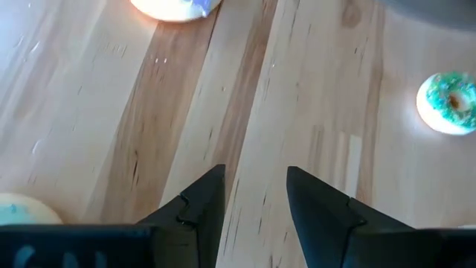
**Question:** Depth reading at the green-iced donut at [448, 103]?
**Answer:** 185 millimeters

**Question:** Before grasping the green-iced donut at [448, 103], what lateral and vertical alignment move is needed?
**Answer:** right 151 millimeters; up 16 millimeters

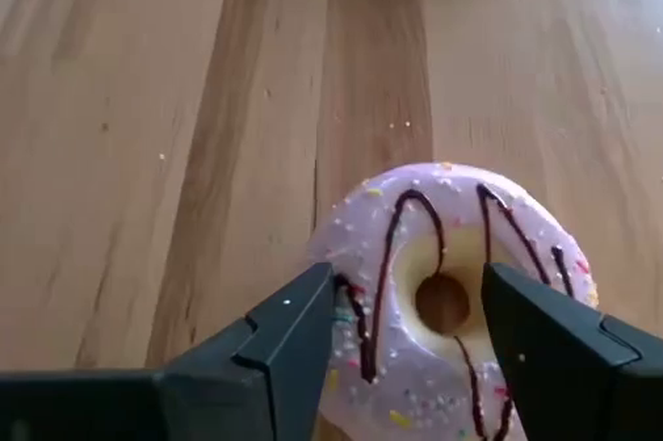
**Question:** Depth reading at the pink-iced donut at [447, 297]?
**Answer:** 113 millimeters

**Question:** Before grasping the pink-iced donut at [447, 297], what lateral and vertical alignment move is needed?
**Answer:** right 8 millimeters; down 7 millimeters

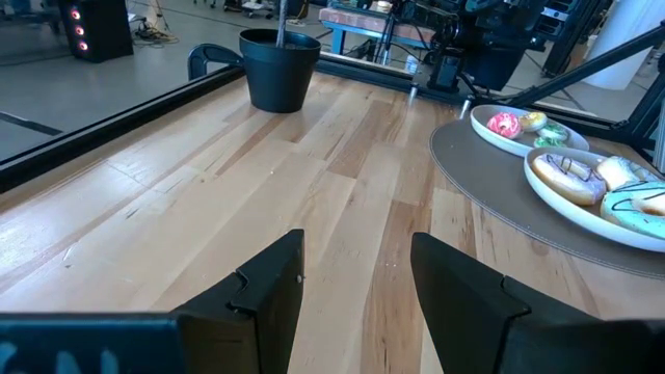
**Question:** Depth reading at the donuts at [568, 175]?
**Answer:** 401 millimeters

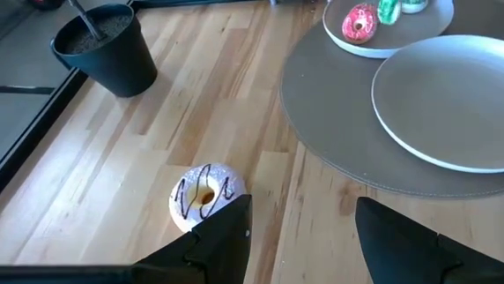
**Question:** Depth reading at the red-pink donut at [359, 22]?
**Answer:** 439 millimeters

